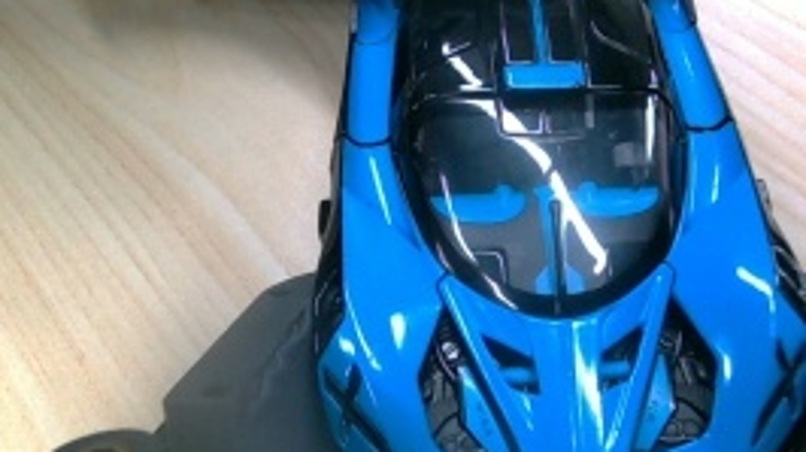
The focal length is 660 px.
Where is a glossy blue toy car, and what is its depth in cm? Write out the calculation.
Location: (559, 304)
Edges: (324, 257), (787, 249)
Apparent size = sqrt((787 - 324)^2 + (257 - 249)^2) = 463 px
Physical size: about 5.7 cm
Depth = focal length * physical size / apparent size = 660 * 5.7 / 463 = 8.1 cm
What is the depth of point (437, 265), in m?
0.080
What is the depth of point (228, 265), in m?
0.119
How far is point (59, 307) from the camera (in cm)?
11.5
